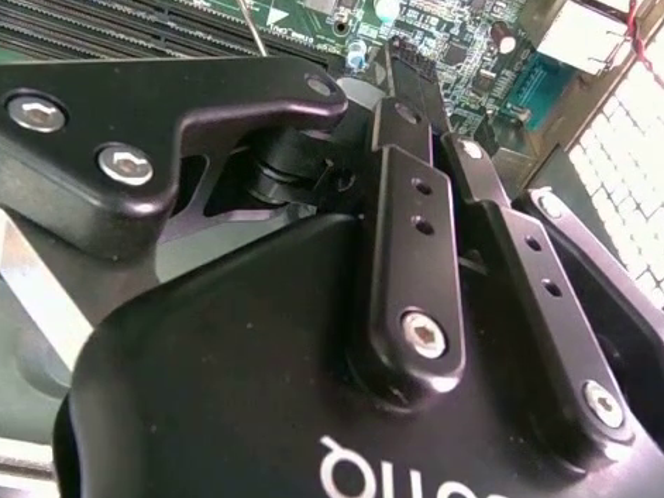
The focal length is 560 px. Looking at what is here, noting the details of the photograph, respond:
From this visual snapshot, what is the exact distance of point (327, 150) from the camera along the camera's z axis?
107mm

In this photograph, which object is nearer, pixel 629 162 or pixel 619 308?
pixel 619 308

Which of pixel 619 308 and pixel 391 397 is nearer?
pixel 391 397

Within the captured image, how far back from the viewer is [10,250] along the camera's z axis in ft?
0.24

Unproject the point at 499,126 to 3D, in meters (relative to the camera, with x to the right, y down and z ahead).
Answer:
(0.067, -0.048, 0.224)

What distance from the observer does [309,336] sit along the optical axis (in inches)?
2.53

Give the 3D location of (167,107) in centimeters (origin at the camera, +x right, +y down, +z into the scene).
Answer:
(-2.4, -2.1, 8.3)

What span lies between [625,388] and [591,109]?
0.13 meters

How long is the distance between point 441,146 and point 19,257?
0.08m

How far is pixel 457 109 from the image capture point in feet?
0.74

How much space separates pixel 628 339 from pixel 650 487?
3.1cm

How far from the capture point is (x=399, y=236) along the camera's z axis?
3.04 inches

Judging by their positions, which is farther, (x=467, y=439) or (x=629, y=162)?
(x=629, y=162)

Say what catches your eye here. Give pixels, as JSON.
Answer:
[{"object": "thin wire rod", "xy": [257, 38]}]

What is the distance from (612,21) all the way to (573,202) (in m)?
0.06

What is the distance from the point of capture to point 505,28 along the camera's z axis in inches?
7.88

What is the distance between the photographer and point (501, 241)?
0.292 ft

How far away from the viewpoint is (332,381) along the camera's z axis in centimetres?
6.1
